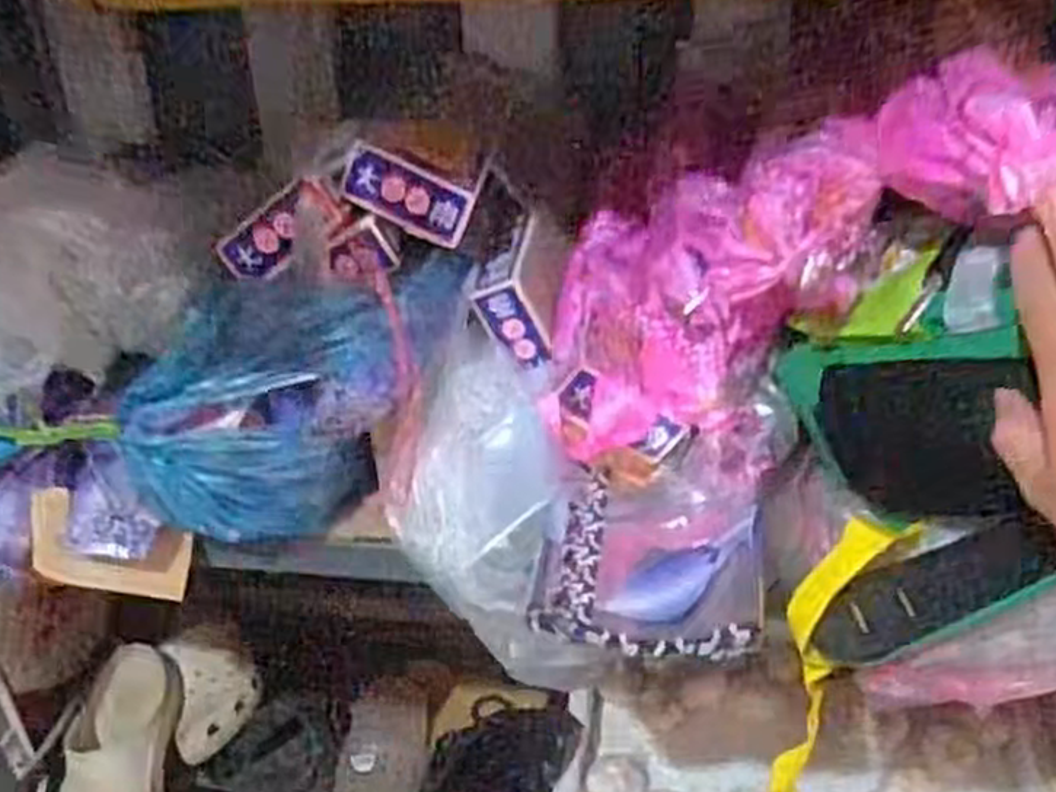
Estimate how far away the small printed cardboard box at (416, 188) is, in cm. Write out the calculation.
Edges: (340, 172), (470, 218)
Physical size ≈ 8.8 cm
Size in pixels = √((470 − 340)² + (218 − 172)²) = 138 px
Focal length ≈ 1070 px
Depth = focal length × physical size / size in pixels = 1070 × 8.8 / 138 = 68.2 cm
